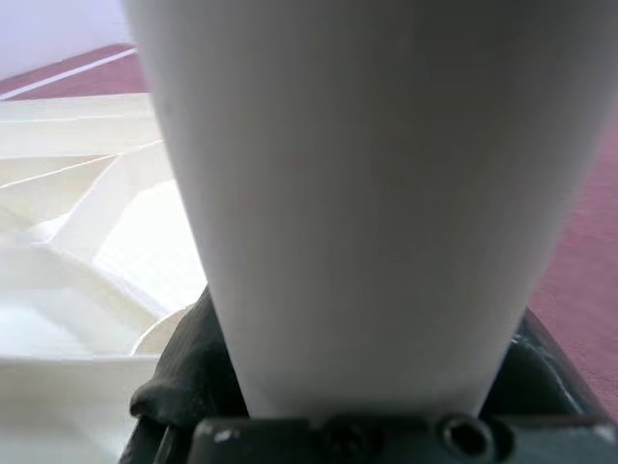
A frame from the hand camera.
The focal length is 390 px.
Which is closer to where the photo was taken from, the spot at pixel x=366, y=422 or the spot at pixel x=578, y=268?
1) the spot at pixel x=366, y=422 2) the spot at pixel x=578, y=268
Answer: 1)
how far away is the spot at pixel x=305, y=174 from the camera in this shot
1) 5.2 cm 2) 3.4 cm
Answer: 1)
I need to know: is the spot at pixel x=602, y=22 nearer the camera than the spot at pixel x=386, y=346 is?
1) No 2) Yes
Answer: 2)
